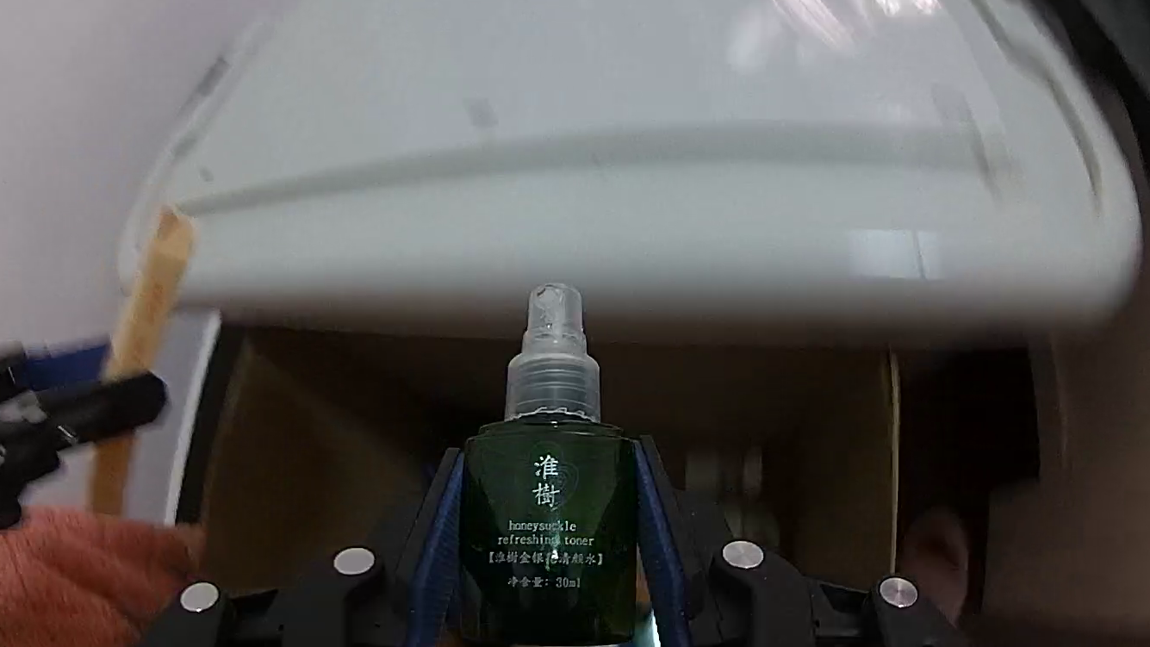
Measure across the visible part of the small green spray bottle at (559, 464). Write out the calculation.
Real size: about 3.7 cm
Opposite edges: (464, 463), (635, 466)
Size in the image = sqrt((635 - 464)^2 + (466 - 463)^2) = 171 px
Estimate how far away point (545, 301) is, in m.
0.14
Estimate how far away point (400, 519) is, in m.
0.09
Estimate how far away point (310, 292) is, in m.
0.23
